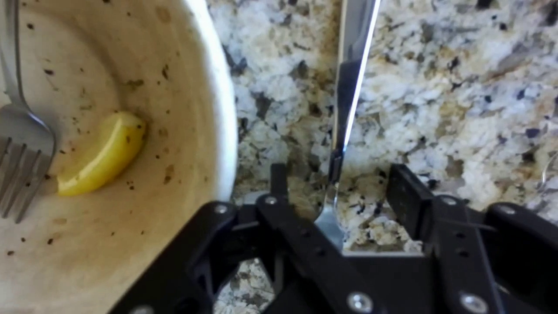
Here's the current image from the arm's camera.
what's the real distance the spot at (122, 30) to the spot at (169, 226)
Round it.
9 centimetres

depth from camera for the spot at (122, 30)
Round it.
14 centimetres

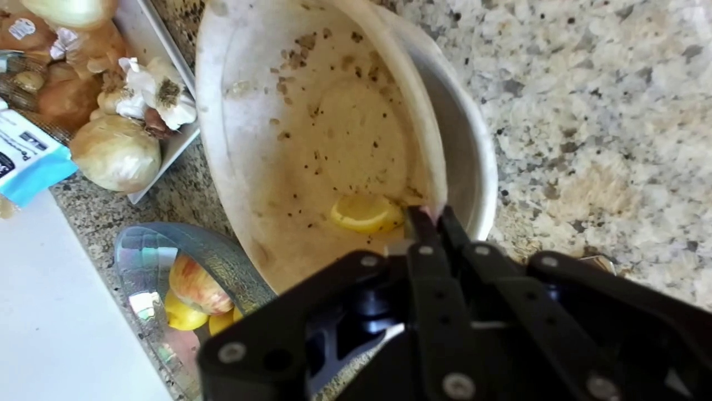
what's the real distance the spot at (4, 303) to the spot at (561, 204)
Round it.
61 centimetres

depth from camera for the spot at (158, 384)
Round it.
59 centimetres

